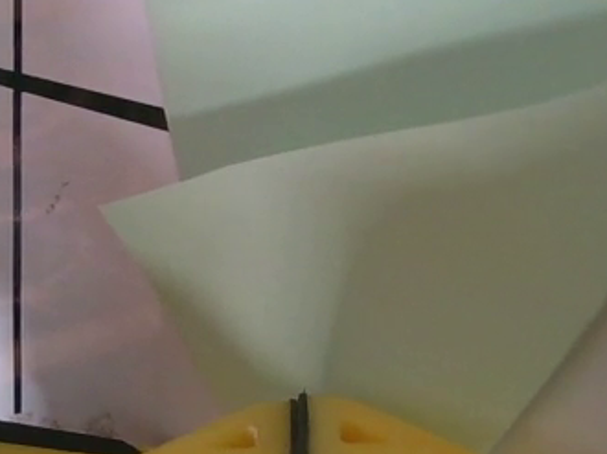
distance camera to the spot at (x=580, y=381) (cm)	8.7
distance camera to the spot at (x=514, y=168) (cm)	8.7
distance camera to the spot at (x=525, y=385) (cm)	9.2
